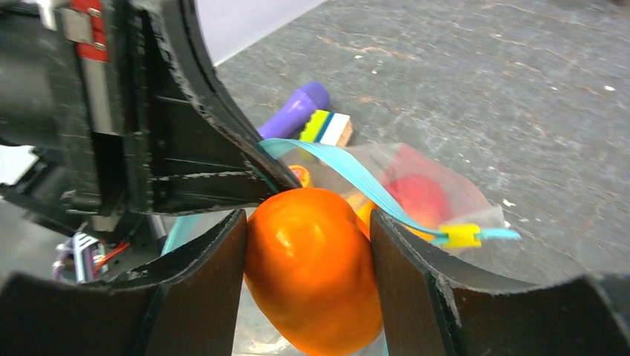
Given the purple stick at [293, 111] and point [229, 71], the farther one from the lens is point [229, 71].
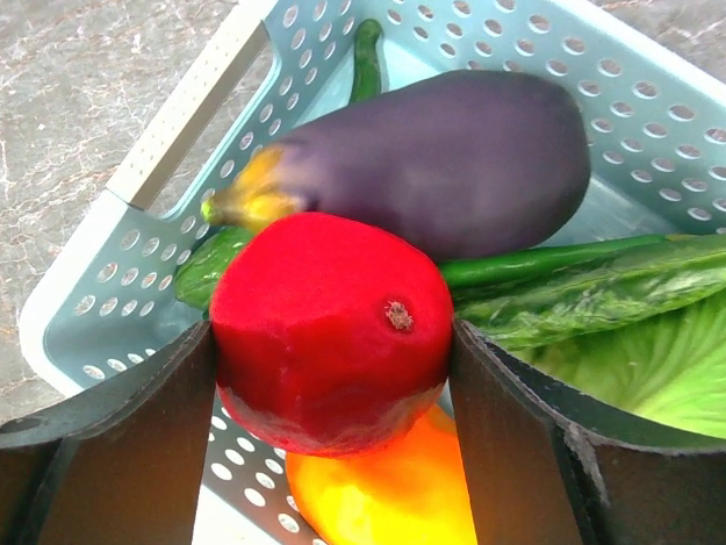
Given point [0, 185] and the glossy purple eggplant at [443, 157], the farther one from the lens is point [0, 185].
